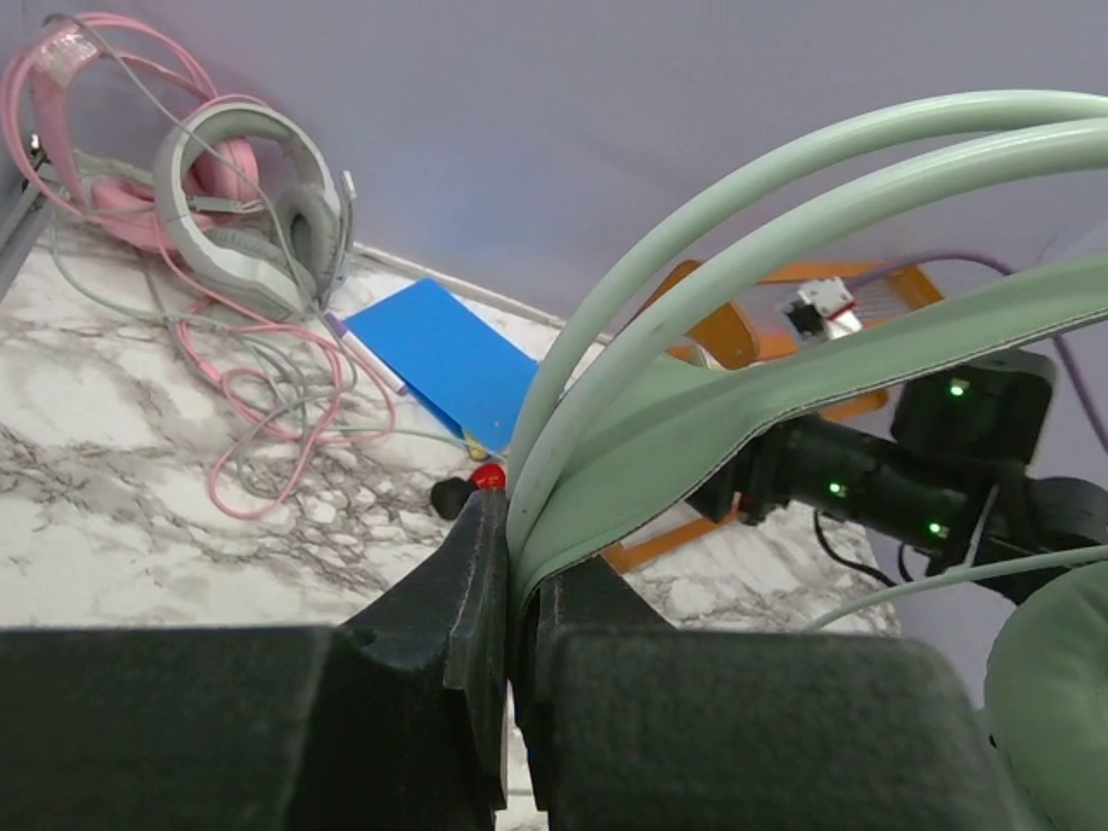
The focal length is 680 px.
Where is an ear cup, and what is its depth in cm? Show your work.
Position in the image: (309, 224)
Edges: (288, 188), (334, 266)
Size in the image = sqrt((334 - 288)**2 + (266 - 188)**2) = 91 px
True size ~ 9.8 cm
Depth = focal length * true size / size in the image = 680 * 9.8 / 91 = 73.2 cm
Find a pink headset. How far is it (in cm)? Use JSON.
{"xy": [116, 203], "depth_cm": 61.8}
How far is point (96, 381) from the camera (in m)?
0.581
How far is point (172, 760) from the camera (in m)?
0.030
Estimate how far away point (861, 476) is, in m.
0.406
